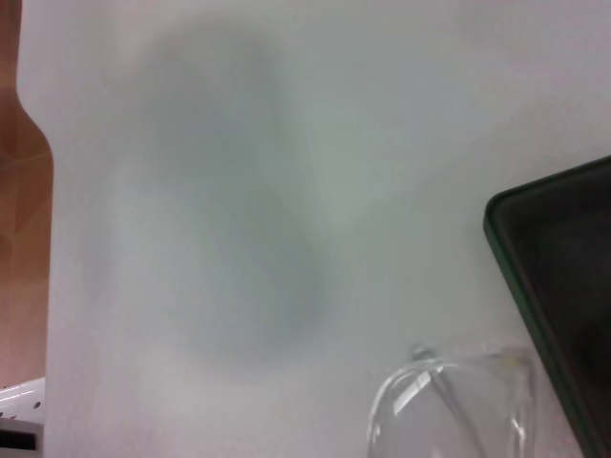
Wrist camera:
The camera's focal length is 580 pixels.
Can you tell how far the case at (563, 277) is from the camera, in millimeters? 206
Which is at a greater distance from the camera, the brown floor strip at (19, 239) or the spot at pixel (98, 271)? brown floor strip at (19, 239)
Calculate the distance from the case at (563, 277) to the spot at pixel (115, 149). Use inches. 8.2
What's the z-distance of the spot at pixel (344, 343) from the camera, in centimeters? 22.6
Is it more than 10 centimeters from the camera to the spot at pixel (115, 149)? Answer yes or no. yes
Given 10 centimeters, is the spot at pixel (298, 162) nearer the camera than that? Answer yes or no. no
